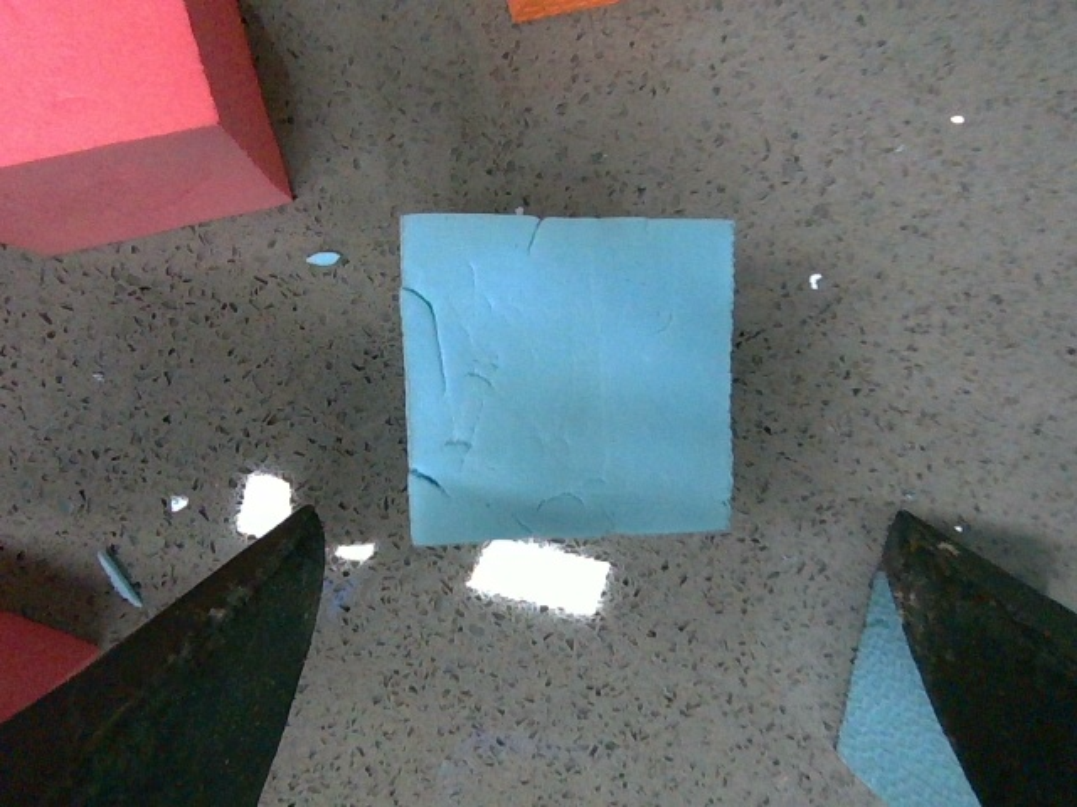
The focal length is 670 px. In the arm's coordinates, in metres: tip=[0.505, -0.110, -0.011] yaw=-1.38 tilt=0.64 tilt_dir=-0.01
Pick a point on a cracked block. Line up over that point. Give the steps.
Cracked block: pixel (569, 399)
Spot straight below the gripper: (573, 524)
Offset right in the picture ≈ -0.002 m
Offset up in the picture ≈ 0.023 m
Picture right, in the arm's axes = (cos(yaw), sin(yaw)) = (cos(-1.38), sin(-1.38)) = (0.190, -0.982)
Picture up, in the arm's axes = (-sin(yaw), cos(yaw)) = (0.982, 0.190)
Move = offset right · picture right + offset up · picture up = -0.002 · (0.190, -0.982) + 0.023 · (0.982, 0.190) = (0.022, 0.006) m
Goal = tip + move = (0.505, -0.110) + (0.022, 0.006) = (0.527, -0.104) m
Distance to move = √(0.022² + 0.006²) = 0.023 m
Lined up already (within 0.02 m)? 0.023 ≥ 0.02, so no
